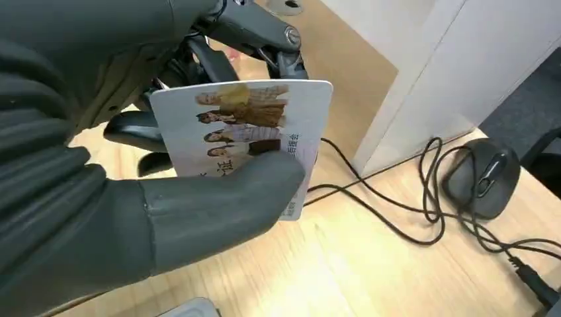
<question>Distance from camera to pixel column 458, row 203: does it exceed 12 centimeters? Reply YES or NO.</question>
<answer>YES</answer>
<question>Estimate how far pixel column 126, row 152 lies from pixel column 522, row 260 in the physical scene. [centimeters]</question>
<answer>about 33.5 centimeters</answer>
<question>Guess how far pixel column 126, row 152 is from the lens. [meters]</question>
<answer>about 0.244 meters</answer>
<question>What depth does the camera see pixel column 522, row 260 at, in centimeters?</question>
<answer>about 22.6 centimeters</answer>
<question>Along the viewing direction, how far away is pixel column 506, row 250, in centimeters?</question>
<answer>about 22.6 centimeters</answer>
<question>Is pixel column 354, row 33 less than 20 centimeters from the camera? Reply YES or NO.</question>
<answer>NO</answer>
